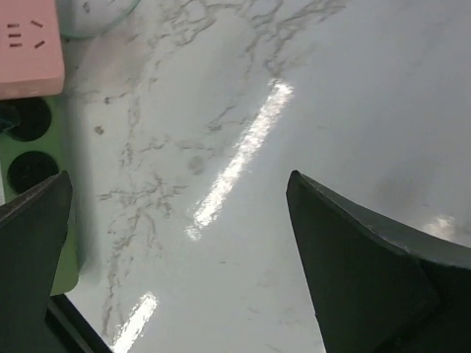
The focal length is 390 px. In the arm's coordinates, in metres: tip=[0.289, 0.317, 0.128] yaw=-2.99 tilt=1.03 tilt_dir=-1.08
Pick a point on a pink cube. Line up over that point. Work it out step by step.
Pink cube: at (9, 28)
Going straight down, the gripper lands at: (264, 173)
Gap right in the picture ≈ -0.138 m
Gap up in the picture ≈ 0.094 m
Picture right, in the arm's axes = (cos(yaw), sin(yaw)) = (cos(-2.99), sin(-2.99)) = (-0.989, -0.151)
Picture up, in the arm's axes = (-sin(yaw), cos(yaw)) = (0.151, -0.989)
Move = gap right × picture right + gap up × picture up = -0.138 × (-0.989, -0.151) + 0.094 × (0.151, -0.989) = (0.151, -0.072) m
Target = tip + move = (0.289, 0.317) + (0.151, -0.072) = (0.440, 0.245) m
Length of the move = √(0.151² + (-0.072)²) = 0.167 m
Lined up before the move (within 0.02 m)? 0.167 ≥ 0.02, so no
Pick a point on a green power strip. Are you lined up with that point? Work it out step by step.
Green power strip: at (31, 149)
Going straight down, the gripper lands at: (264, 173)
Gap right in the picture ≈ -0.173 m
Gap up in the picture ≈ 0.017 m
Picture right, in the arm's axes = (cos(yaw), sin(yaw)) = (cos(-2.99), sin(-2.99)) = (-0.989, -0.151)
Picture up, in the arm's axes = (-sin(yaw), cos(yaw)) = (0.151, -0.989)
Move = gap right × picture right + gap up × picture up = -0.173 × (-0.989, -0.151) + 0.017 × (0.151, -0.989) = (0.174, 0.009) m
Target = tip + move = (0.289, 0.317) + (0.174, 0.009) = (0.463, 0.326) m
Length of the move = √(0.174² + 0.009²) = 0.174 m
Lined up (within 0.02 m)? 0.174 ≥ 0.02, so no
